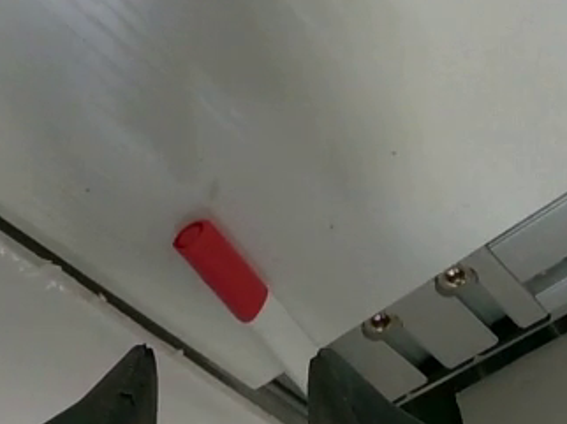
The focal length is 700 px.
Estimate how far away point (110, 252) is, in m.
0.19
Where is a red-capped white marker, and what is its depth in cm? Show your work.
Pixel: (201, 243)
Endpoints: (237, 316), (268, 288)
Apparent span = √((268 − 237)² + (316 − 288)²) = 42 px
Physical span ≈ 1.2 cm
Distance from the camera = focal length × physical span / apparent span = 700 × 1.2 / 42 = 20.0 cm
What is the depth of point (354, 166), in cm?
17.4
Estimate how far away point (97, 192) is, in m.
0.18
